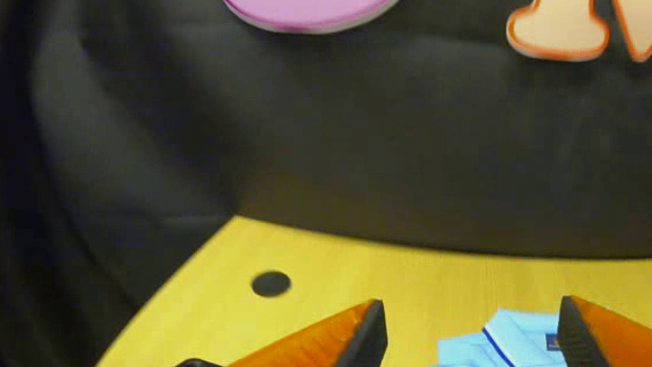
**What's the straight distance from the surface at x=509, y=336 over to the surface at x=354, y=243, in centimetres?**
26.1 cm

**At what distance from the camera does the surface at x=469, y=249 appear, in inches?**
18.9 in

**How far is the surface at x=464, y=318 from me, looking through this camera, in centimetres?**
38.1 cm

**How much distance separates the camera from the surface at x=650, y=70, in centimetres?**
25.6 cm

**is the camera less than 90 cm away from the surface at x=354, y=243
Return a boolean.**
true

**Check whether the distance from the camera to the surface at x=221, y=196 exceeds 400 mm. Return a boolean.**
true

